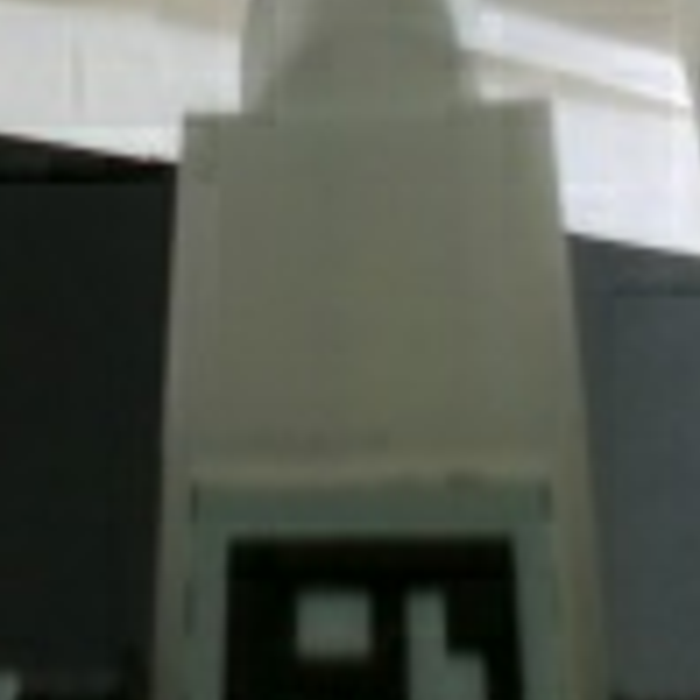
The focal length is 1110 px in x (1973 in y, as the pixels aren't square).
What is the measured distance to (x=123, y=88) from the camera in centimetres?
22.3

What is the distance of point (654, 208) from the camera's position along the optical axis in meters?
0.236

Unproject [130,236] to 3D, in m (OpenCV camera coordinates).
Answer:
(-0.056, -0.016, 0.280)

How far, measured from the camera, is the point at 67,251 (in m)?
0.282

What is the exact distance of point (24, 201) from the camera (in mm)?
275

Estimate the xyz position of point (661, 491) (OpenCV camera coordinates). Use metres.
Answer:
(0.087, 0.022, 0.322)

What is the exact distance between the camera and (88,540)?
1.080 ft

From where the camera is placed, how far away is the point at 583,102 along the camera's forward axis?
227mm

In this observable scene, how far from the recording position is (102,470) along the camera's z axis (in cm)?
31.7

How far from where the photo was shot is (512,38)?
220mm

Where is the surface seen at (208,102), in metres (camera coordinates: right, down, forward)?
(-0.029, -0.028, 0.225)

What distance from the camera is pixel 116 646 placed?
35.0 centimetres
